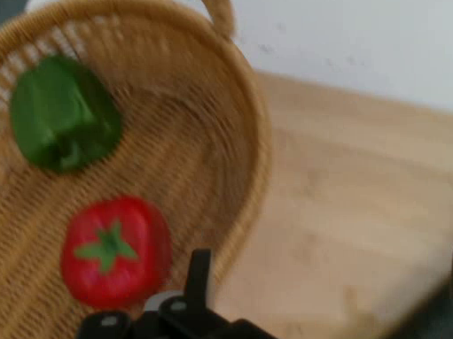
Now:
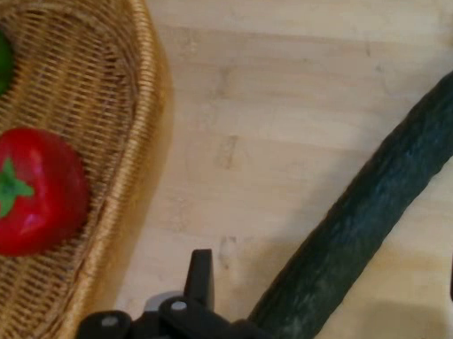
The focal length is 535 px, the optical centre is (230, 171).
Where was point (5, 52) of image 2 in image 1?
[117, 122]
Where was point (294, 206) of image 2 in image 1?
[365, 313]
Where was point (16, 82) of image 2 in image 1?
[118, 149]
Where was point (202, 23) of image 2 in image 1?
[297, 128]
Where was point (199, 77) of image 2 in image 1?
[287, 175]
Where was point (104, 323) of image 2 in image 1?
on the gripper
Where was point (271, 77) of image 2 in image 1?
[356, 187]
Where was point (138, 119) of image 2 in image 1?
[248, 207]
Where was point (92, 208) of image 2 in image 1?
[170, 279]
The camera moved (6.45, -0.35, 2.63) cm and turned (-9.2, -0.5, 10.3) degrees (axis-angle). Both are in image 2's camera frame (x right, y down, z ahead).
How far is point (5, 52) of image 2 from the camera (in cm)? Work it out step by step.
Same point in image 1: (117, 122)
Lens distortion: small
With the camera's turn undone = (117, 122) rotated by (9.2, 0.5, -10.3) degrees = (104, 55)
Disparity in x = 104 - 5 = 99 px
Pixels from centre = 104 - 230 = -126 px
Depth = (focal length * move right - pixels from centre * move ahead) / disparity = (535 * 6.45 - (-126) * 2.63) / 99 = (3450.75 - (-331.38)) / 99 = 3782.13 / 99 = 38.2 cm
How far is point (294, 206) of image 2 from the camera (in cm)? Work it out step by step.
Same point in image 1: (365, 313)
Lens distortion: small
With the camera's turn undone = (365, 313) rotated by (9.2, 0.5, -10.3) degrees = (382, 199)
Disparity in x = 382 - 294 = 88 px
Pixels from centre = 382 - 230 = 152 px
Depth = (focal length * move right - pixels from centre * move ahead) / disparity = (535 * 6.45 - 152 * 2.63) / 88 = (3450.75 - 399.76) / 88 = 3050.99 / 88 = 34.7 cm
